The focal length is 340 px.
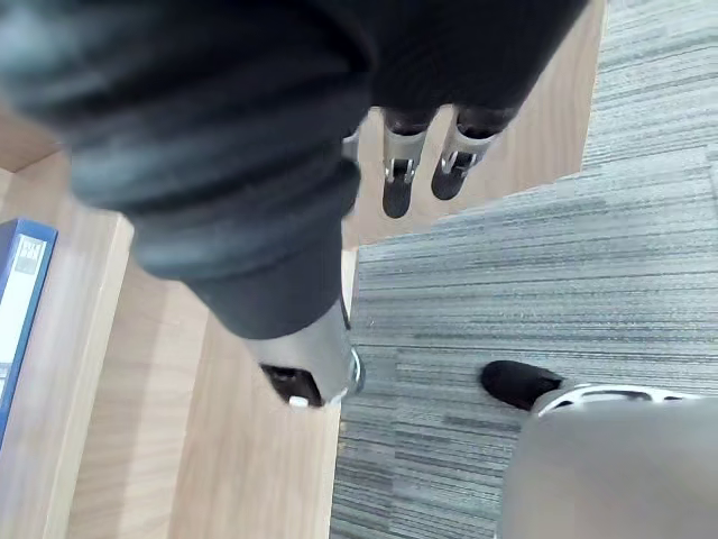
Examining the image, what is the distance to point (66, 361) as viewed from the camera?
1.002ft

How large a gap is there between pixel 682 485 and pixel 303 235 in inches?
7.71

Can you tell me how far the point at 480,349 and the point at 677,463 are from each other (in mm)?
448

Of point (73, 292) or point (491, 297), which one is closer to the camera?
point (73, 292)

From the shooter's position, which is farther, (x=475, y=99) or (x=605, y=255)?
(x=605, y=255)

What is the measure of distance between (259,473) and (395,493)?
0.817 ft

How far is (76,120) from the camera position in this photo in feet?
0.205

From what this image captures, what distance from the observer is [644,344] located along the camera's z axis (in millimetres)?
488

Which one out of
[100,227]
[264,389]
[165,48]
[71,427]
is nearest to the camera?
[165,48]

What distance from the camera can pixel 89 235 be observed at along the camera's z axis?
347 mm

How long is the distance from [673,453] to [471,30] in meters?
0.211

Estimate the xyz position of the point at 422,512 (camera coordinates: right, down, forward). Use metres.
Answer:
(0.121, 0.387, 0.565)

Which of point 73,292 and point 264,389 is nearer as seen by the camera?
point 73,292

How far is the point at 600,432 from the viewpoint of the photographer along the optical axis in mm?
207

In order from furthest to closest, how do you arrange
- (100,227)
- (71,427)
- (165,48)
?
1. (100,227)
2. (71,427)
3. (165,48)

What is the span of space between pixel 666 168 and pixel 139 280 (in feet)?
2.538

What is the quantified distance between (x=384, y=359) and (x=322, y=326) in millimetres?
578

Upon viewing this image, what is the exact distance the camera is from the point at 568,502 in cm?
18.4

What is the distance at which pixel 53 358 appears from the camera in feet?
1.048

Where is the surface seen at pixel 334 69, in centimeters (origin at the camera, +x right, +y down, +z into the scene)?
(-0.3, -4.3, 6.8)

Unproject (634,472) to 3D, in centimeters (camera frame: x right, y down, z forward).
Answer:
(14.2, 9.5, 16.6)

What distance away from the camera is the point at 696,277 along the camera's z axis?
0.479 metres

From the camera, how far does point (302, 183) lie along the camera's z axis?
0.263 feet
